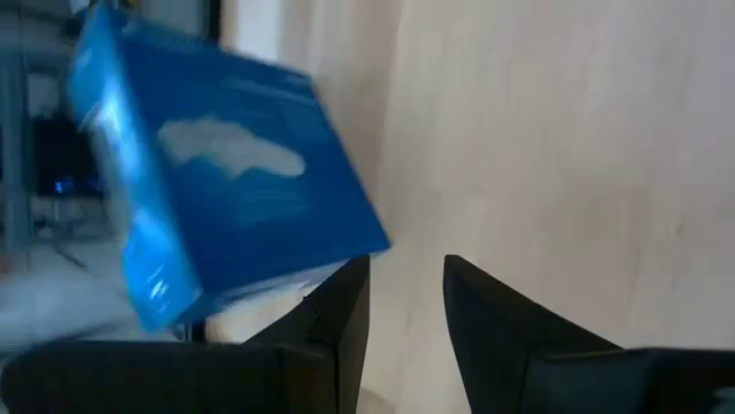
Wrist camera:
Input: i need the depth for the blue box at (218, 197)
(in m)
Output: 0.215
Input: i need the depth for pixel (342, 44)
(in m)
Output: 0.326
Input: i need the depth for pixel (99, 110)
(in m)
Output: 0.220
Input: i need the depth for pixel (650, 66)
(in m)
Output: 0.204
